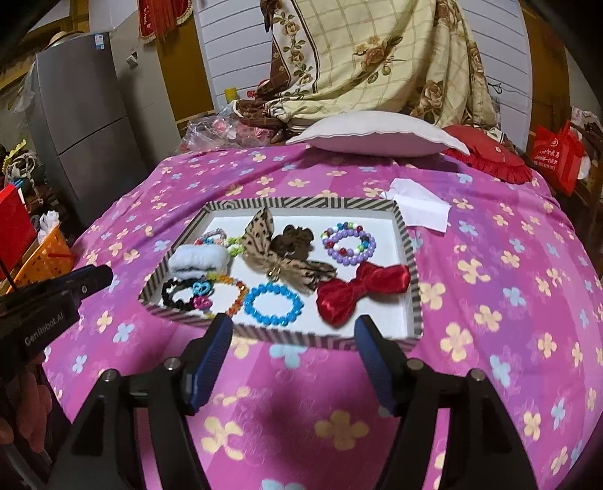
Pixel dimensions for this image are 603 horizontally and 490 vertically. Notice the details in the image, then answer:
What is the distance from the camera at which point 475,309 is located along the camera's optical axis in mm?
208

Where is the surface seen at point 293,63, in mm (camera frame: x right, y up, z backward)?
(9, 838, -738)

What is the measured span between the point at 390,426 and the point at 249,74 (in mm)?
1370

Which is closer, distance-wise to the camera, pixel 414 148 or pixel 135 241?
pixel 135 241

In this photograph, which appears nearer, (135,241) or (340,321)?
(340,321)

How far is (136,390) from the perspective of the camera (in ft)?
0.199

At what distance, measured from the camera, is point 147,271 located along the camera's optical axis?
0.344m

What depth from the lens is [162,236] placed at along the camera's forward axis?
0.414 m

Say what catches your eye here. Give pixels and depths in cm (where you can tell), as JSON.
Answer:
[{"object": "grey fridge", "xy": [87, 124]}, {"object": "cream floral quilt", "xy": [377, 64]}, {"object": "orange basket", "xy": [45, 256]}, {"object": "pale pillow", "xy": [377, 138], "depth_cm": 43.3}, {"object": "red frilled cushion", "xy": [490, 158]}, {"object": "tray", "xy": [413, 287], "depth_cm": 21.9}]

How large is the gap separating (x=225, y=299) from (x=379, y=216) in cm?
25.9

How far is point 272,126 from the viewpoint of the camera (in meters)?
0.814

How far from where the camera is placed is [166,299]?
277 millimetres

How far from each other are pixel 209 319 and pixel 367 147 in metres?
0.488

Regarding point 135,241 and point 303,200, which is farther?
point 135,241

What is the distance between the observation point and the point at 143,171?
1237 millimetres

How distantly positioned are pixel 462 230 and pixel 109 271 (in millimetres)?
466

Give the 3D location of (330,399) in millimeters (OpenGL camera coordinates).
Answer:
(36, -128, -178)

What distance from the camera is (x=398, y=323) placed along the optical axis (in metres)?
0.219
